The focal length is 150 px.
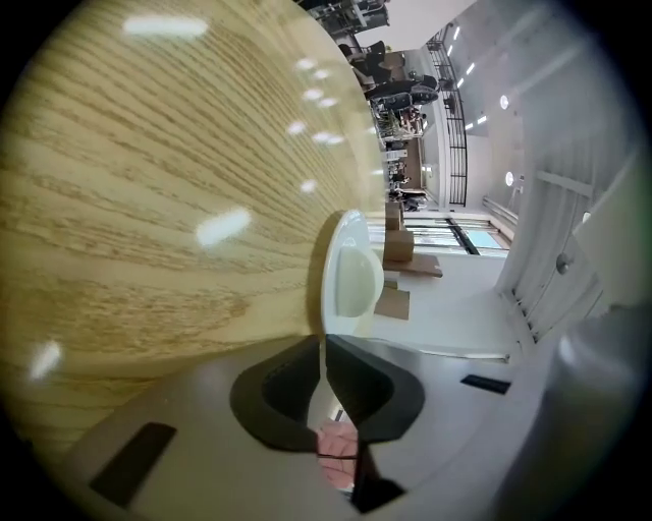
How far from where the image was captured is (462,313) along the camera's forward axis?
1.782 metres

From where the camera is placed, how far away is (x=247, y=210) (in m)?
0.061

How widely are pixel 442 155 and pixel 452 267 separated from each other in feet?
16.039

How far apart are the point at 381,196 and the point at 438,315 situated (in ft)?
7.927

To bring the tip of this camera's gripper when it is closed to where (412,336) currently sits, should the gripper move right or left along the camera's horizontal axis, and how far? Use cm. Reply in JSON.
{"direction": "right", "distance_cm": 123.7}

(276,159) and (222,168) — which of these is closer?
(222,168)

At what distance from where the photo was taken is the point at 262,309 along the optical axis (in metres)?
0.092

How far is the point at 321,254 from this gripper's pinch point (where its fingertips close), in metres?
0.061

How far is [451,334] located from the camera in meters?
1.640

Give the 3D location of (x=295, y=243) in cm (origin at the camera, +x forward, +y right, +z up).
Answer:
(10.9, -1.9, 1.3)

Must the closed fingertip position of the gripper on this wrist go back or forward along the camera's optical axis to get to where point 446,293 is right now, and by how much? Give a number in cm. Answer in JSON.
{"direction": "forward", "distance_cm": 202.0}

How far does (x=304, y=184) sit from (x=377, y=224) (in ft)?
0.924

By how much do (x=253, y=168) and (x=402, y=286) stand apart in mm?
2891

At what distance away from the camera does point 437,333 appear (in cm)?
173.2

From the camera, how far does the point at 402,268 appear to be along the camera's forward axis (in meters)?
2.558

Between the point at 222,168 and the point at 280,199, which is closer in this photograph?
the point at 222,168

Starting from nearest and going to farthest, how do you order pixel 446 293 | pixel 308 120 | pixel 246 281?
pixel 246 281
pixel 308 120
pixel 446 293

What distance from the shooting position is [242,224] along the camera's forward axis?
6.1 cm

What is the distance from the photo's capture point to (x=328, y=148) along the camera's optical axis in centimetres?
11.8

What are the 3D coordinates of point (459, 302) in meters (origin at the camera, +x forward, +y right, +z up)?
(1.926, 2.189, -0.655)

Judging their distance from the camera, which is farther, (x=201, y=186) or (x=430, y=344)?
(x=430, y=344)

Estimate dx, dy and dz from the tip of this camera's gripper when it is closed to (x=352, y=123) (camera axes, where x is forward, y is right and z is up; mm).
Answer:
(58, 34, 244)

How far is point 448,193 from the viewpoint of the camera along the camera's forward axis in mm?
4912

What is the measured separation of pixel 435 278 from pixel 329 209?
310.3 centimetres

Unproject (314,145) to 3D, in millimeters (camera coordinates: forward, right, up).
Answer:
(99, -6, 88)

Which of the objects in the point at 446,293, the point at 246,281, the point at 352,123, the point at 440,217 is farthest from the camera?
the point at 440,217
